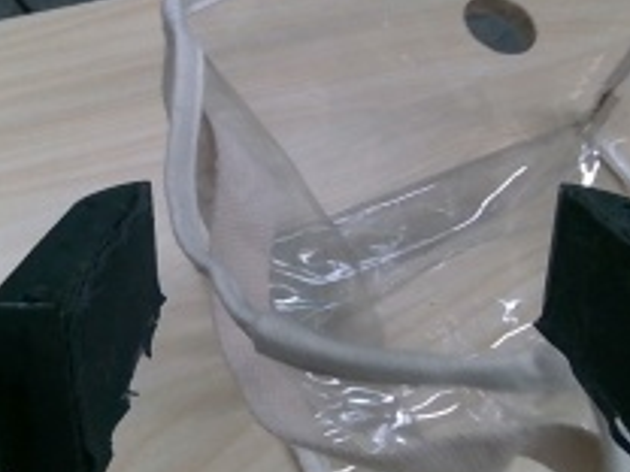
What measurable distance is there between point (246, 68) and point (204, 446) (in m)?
0.201

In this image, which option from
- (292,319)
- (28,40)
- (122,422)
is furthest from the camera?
(28,40)

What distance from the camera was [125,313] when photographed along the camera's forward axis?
83 millimetres

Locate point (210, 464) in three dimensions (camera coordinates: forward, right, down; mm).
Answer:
(276, -43, 94)

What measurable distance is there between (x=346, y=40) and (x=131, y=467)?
25.8cm

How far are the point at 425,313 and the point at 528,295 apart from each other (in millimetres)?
58

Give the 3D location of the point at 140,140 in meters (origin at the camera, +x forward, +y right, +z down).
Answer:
(0.330, -0.089, -0.049)

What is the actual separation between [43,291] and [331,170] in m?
0.283

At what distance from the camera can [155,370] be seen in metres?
0.286

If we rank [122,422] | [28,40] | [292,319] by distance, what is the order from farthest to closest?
1. [28,40]
2. [292,319]
3. [122,422]

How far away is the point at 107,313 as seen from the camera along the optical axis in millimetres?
77

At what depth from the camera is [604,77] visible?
0.418 meters

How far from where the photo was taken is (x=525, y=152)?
0.379 metres

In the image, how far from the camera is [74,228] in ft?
0.268

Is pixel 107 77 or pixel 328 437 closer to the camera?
pixel 328 437

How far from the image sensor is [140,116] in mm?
337

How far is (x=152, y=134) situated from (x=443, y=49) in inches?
7.31

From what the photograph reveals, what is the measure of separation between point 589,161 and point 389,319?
16.5 cm

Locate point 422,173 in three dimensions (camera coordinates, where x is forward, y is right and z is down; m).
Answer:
(0.358, 0.058, -0.034)

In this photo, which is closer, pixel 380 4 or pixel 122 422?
pixel 122 422

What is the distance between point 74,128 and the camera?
325mm

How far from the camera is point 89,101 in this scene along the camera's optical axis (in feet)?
1.094
